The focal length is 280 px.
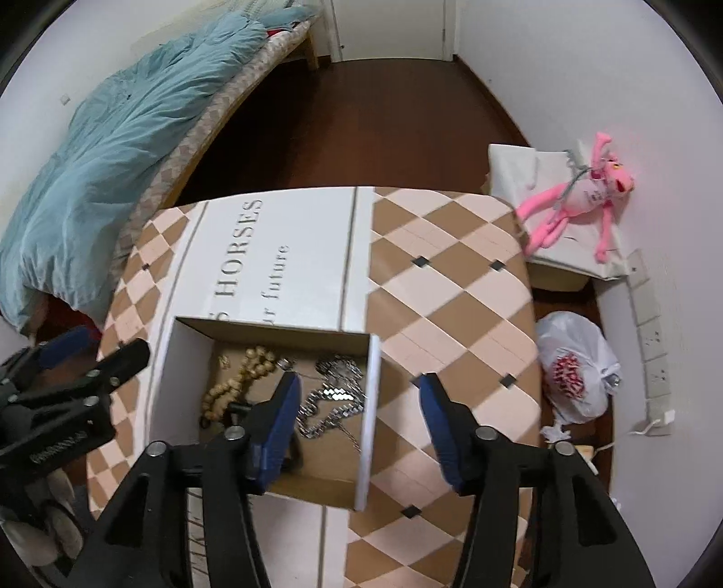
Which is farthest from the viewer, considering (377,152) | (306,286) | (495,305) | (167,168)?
(377,152)

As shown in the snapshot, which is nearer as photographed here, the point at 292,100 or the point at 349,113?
the point at 349,113

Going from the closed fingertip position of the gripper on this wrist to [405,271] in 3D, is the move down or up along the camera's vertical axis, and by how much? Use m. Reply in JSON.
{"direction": "up", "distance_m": 0.072}

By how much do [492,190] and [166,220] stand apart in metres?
0.804

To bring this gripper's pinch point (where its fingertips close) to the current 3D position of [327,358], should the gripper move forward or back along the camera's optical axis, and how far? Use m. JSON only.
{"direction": "forward", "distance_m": 0.117}

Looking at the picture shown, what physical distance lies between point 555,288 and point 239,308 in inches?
29.29

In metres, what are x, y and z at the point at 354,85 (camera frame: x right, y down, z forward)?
(-0.027, -1.376, 1.321)

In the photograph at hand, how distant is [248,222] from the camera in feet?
1.073

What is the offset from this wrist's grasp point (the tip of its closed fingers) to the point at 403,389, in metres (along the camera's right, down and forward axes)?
(0.038, 0.036, 0.105)

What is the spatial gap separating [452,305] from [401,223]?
11.0 centimetres

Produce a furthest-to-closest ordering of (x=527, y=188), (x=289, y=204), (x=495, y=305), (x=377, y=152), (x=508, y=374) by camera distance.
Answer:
1. (x=377, y=152)
2. (x=527, y=188)
3. (x=289, y=204)
4. (x=495, y=305)
5. (x=508, y=374)

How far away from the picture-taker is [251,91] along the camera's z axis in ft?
2.490

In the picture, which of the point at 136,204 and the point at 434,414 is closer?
the point at 434,414

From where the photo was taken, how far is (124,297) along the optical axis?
0.309m

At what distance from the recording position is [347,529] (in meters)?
0.189

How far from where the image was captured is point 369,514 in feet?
0.635

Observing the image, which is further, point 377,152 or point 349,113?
point 349,113

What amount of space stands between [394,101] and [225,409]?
157.9 cm

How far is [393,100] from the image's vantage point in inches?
47.14

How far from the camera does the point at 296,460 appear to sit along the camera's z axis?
0.711 ft

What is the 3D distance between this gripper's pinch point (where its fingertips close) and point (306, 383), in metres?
0.128

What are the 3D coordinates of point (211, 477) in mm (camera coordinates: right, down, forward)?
(-39, 45, 56)

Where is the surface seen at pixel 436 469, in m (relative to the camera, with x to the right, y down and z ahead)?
(0.067, 0.139, 0.204)

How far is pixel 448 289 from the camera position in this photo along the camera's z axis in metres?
0.266

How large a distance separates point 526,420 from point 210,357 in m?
0.317

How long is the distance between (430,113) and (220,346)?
1428 mm

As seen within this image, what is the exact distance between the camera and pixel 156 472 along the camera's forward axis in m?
0.052
